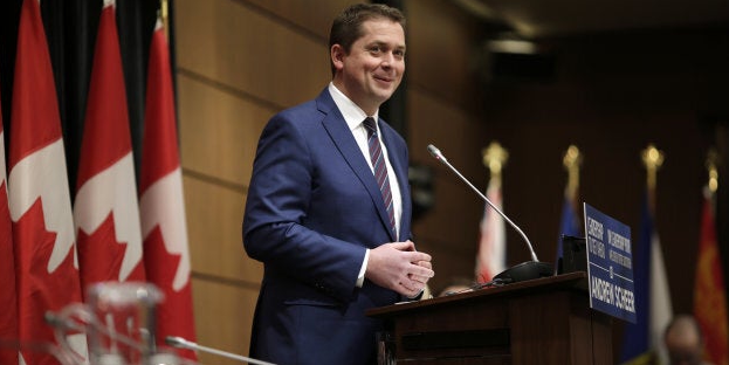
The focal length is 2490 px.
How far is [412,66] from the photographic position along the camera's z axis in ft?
61.3

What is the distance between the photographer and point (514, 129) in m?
20.9

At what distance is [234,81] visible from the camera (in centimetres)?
1334

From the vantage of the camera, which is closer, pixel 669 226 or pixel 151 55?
pixel 151 55

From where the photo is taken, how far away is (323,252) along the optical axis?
243 inches

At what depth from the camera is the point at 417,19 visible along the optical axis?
1870 centimetres

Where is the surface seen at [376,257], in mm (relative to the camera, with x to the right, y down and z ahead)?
(29, 188, 6195)

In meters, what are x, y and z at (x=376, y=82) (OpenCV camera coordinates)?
(0.03, -0.27, 6.75)

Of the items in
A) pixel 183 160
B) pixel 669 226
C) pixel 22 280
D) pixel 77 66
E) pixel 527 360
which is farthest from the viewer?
pixel 669 226

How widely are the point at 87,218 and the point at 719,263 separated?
10.2 metres

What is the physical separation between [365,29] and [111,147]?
2.32 m

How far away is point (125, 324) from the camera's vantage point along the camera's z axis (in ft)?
12.8

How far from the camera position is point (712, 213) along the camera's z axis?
737 inches

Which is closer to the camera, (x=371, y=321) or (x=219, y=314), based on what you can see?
(x=371, y=321)

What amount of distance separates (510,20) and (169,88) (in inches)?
436

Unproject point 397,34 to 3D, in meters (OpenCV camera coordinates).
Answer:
(0.09, -0.41, 6.85)

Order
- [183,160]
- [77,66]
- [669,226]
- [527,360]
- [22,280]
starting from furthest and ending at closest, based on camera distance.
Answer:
1. [669,226]
2. [183,160]
3. [77,66]
4. [22,280]
5. [527,360]

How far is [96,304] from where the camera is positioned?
3.79 meters

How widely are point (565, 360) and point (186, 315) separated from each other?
385 cm

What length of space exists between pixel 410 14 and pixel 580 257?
12.7 m

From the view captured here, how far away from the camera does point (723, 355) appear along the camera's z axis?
1723 centimetres

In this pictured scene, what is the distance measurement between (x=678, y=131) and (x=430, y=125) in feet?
7.96

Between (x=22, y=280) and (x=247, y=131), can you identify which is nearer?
(x=22, y=280)
